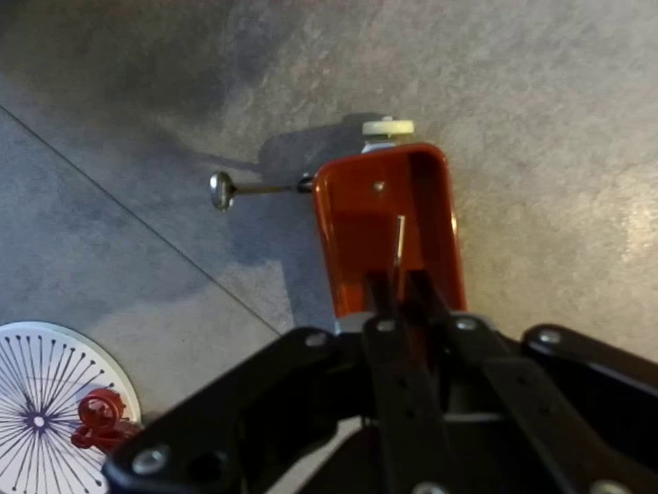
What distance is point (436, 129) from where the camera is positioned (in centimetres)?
22.0

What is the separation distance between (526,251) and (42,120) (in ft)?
0.752

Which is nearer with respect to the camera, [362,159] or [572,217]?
[362,159]

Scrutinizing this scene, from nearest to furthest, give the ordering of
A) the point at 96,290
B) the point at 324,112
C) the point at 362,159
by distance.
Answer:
1. the point at 362,159
2. the point at 324,112
3. the point at 96,290

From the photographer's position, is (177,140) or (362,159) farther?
(177,140)

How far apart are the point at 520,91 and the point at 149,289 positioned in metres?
0.191

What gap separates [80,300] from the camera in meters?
0.246

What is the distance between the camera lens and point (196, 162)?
8.99 inches

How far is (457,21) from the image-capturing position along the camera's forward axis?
0.690 ft

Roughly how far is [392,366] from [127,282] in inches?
7.05

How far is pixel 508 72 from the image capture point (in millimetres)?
214

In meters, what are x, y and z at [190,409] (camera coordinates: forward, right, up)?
(0.096, -0.027, -0.031)

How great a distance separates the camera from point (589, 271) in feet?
0.755

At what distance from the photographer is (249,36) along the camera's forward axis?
216 mm

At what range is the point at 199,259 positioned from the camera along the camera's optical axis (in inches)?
9.37

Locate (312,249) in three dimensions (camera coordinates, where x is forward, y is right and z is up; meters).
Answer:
(0.234, -0.008, -0.001)

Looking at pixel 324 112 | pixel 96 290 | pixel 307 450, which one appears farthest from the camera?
pixel 96 290

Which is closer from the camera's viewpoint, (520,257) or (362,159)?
(362,159)

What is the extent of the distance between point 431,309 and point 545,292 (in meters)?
0.117

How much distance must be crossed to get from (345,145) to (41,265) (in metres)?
0.161

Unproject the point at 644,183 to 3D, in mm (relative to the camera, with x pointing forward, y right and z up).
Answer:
(221, 134, 27)

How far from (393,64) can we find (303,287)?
0.107m

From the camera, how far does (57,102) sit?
226 mm
